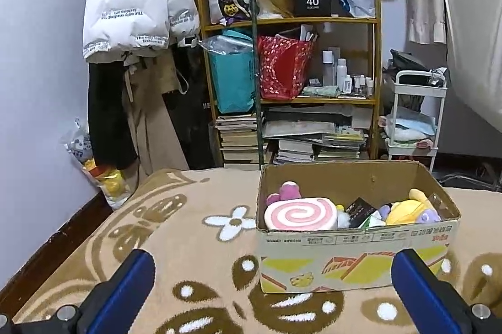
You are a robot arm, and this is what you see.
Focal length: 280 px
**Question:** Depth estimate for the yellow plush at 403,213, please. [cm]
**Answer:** about 33.5 cm

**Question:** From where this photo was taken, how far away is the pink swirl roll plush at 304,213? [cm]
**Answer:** about 30.0 cm

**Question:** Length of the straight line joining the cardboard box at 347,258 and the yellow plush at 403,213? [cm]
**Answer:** about 10.3 cm

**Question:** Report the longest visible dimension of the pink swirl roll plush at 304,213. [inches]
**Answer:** about 3.1 in

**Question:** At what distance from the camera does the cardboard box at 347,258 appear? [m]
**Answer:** about 0.297 m

